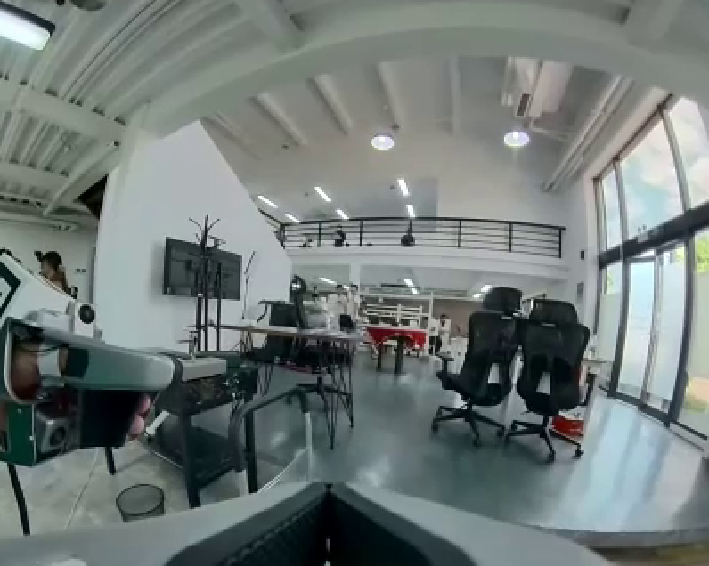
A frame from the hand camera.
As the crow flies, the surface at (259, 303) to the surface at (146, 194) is 2811 millimetres.
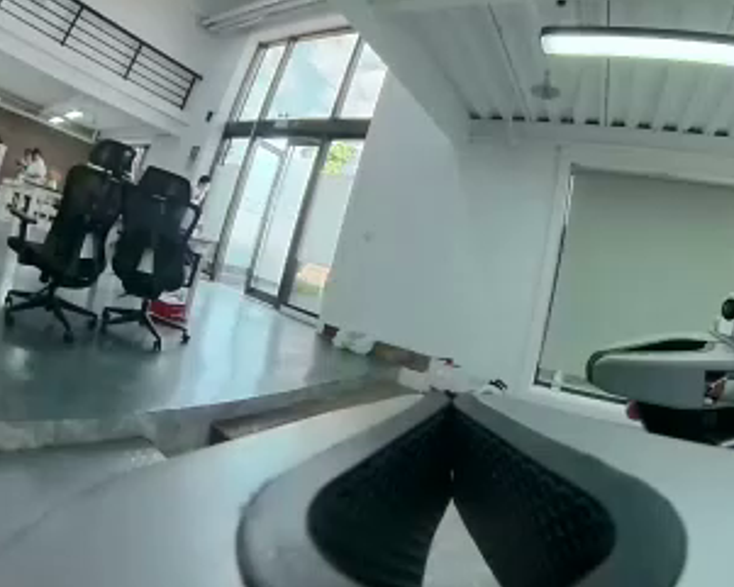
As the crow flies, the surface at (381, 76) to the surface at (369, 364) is 3793 millimetres.
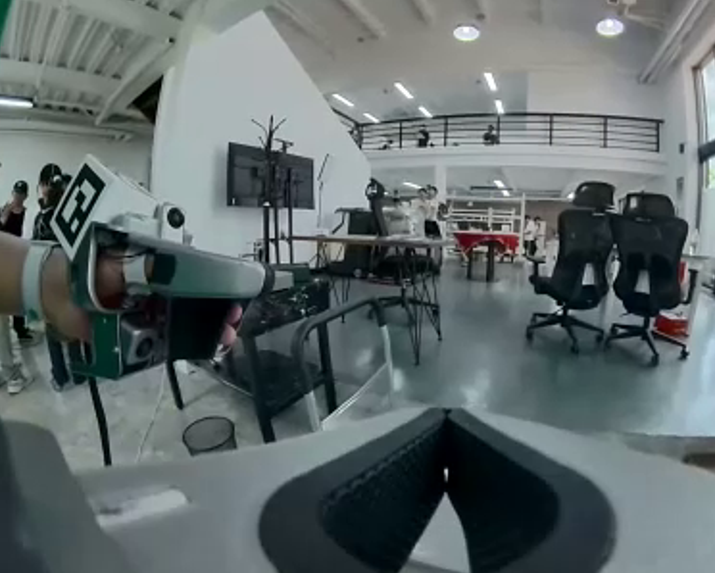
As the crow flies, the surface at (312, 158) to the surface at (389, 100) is 4158 millimetres.
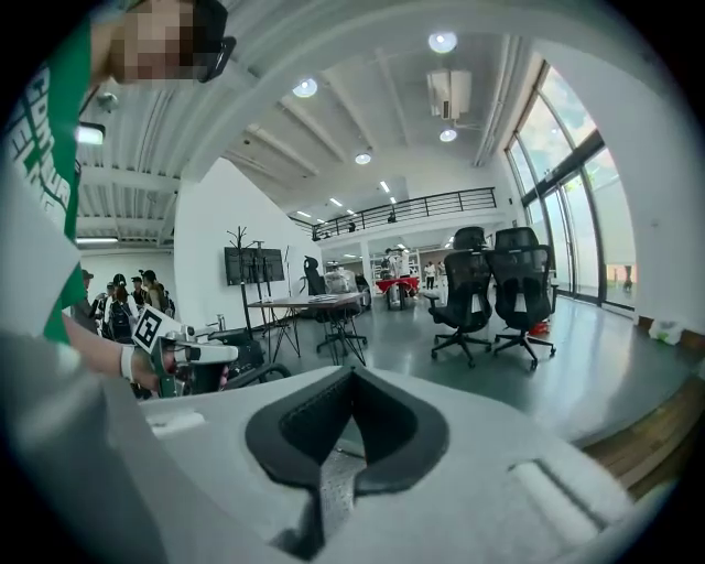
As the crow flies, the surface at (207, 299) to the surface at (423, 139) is 7843 millimetres.
